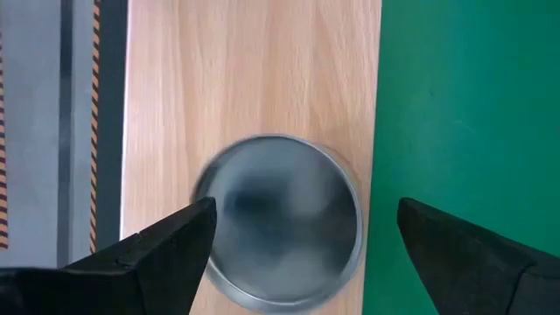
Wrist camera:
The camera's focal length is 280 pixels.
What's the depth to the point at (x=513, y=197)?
201 millimetres

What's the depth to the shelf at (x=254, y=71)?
204 millimetres

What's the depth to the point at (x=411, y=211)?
96 millimetres

